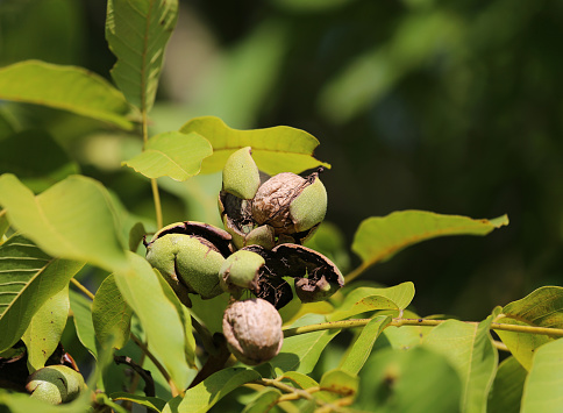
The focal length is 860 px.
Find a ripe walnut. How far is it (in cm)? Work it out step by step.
Location: (253, 330)
Opposite edges: (243, 301), (263, 362)
Apparent span = sqrt((263 - 243)**2 + (362 - 301)**2) = 64 px
True span ~ 3.2 cm
Depth = focal length * true span / apparent span = 860 * 3.2 / 64 = 43.0 cm
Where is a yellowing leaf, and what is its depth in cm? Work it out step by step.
Location: (262, 144)
Opposite edges: (180, 130), (329, 165)
Apparent span = sqrt((329 - 180)**2 + (165 - 130)**2) = 153 px
True span ~ 9.1 cm
Depth = focal length * true span / apparent span = 860 * 9.1 / 153 = 51.2 cm
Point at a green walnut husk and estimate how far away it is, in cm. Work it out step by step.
Location: (190, 257)
Opposite edges: (161, 230), (222, 291)
Apparent span = sqrt((222 - 161)**2 + (291 - 230)**2) = 86 px
True span ~ 4.6 cm
Depth = focal length * true span / apparent span = 860 * 4.6 / 86 = 46.0 cm
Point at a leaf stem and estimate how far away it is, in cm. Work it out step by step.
Location: (151, 180)
Opposite edges: (143, 99), (159, 228)
Apparent span = sqrt((159 - 143)**2 + (228 - 99)**2) = 130 px
True span ~ 8.3 cm
Depth = focal length * true span / apparent span = 860 * 8.3 / 130 = 54.9 cm
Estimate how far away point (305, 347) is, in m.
0.488
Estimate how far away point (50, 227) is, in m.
0.385
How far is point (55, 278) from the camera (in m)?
0.445
